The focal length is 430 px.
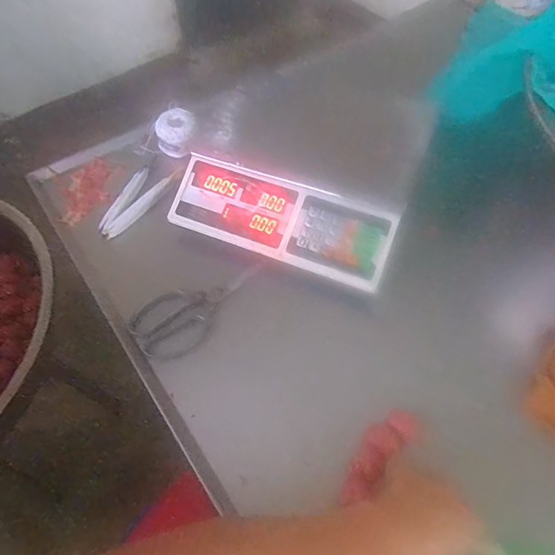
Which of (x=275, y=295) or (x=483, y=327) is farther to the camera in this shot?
(x=483, y=327)

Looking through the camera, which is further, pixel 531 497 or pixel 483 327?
pixel 483 327

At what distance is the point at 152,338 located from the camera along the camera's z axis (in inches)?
22.07

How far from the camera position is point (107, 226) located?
656mm

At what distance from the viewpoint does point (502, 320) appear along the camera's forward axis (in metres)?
0.787

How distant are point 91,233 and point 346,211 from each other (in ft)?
1.264

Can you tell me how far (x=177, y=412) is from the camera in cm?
51.6

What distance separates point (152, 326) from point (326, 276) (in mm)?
241

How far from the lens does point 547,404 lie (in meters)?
0.505

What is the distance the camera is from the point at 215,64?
6.255ft

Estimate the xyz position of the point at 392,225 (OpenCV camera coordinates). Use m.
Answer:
(0.154, -0.070, 0.577)

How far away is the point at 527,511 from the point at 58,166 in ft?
2.642

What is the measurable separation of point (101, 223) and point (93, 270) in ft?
0.250

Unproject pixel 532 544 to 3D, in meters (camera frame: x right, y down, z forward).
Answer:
(0.274, 0.286, 0.461)

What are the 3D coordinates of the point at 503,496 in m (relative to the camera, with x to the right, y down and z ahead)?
(0.258, 0.251, 0.491)

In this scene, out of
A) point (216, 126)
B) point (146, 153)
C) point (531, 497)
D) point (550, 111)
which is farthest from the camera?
point (146, 153)

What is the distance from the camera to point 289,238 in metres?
0.598

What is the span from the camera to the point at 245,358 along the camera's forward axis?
55.5 centimetres

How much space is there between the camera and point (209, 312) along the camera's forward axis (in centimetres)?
58.6

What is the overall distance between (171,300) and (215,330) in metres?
0.078

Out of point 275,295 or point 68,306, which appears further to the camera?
point 68,306

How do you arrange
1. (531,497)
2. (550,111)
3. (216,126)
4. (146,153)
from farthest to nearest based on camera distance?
(146,153)
(216,126)
(550,111)
(531,497)

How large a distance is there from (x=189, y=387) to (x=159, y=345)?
0.070 metres
